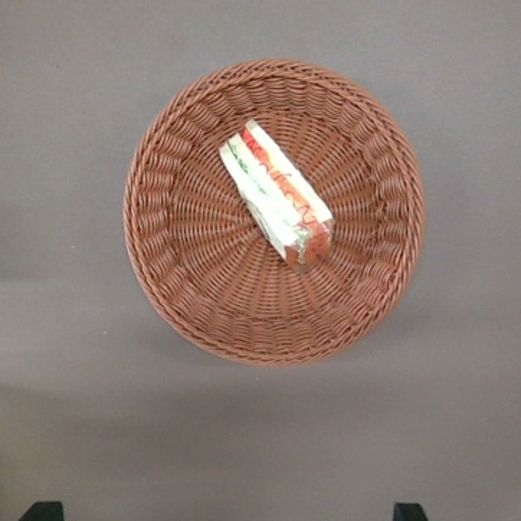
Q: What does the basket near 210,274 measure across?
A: approximately 0.291 meters
